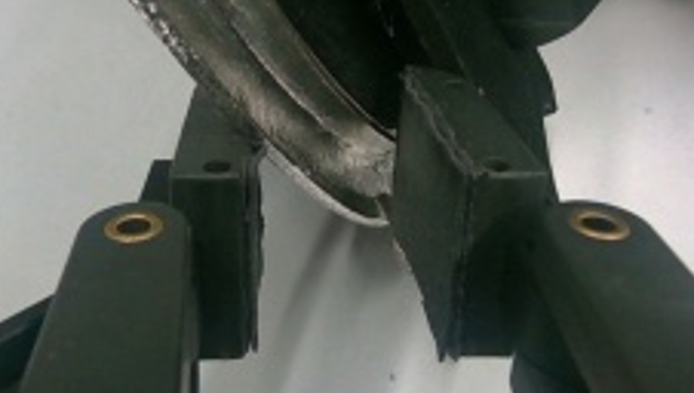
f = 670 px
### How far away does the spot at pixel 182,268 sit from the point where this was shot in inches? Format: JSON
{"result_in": 2.7}

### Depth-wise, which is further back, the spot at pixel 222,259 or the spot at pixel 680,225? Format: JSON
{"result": "spot at pixel 680,225"}

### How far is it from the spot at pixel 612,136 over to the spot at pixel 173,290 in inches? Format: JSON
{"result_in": 6.0}

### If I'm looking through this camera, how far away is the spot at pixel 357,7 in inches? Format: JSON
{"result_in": 4.1}

